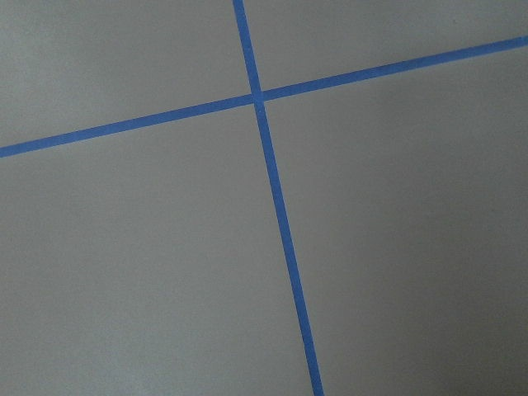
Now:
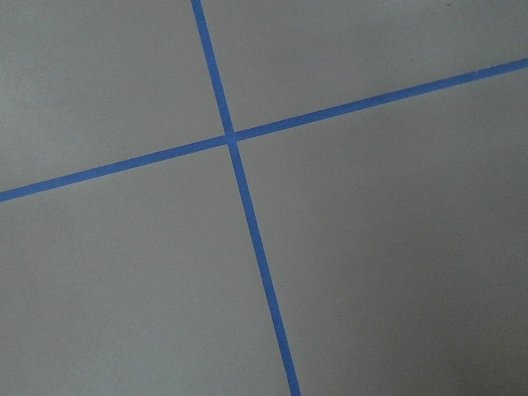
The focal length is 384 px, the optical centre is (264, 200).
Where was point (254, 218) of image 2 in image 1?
[278, 183]
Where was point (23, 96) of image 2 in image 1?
[41, 44]
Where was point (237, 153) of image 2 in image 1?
[263, 114]
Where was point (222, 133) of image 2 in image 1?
[248, 91]
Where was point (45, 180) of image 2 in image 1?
[62, 133]
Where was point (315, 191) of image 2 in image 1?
[344, 158]
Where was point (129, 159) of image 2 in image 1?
[150, 115]
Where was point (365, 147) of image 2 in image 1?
[399, 113]
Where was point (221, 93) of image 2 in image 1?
[249, 49]
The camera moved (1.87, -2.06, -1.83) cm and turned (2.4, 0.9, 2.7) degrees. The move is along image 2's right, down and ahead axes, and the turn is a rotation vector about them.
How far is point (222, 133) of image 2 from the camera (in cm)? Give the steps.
In image 1: (248, 91)
Lens distortion: small
Corrected for the turn = (248, 91) rotated by (-2.4, -0.9, -2.7) degrees = (237, 109)
Shift in y = 109 - 133 = -24 px
Pixels from centre = 109 - 200 = -91 px
Depth = (focal length * move down - pixels from centre * move ahead) / shift = (384 * (-2.06) - (-91) * (-1.83)) / (-24) = (-791.04 - 166.53) / (-24) = -957.57 / (-24) = 39.9 cm
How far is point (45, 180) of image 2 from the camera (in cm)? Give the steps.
In image 1: (62, 133)
Lens distortion: small
Corrected for the turn = (62, 133) rotated by (-2.4, -0.9, -2.7) degrees = (53, 159)
Shift in y = 159 - 180 = -21 px
Pixels from centre = 159 - 200 = -41 px
Depth = (focal length * move down - pixels from centre * move ahead) / shift = (384 * (-2.06) - (-41) * (-1.83)) / (-21) = (-791.04 - 75.03) / (-21) = -866.07 / (-21) = 41.2 cm
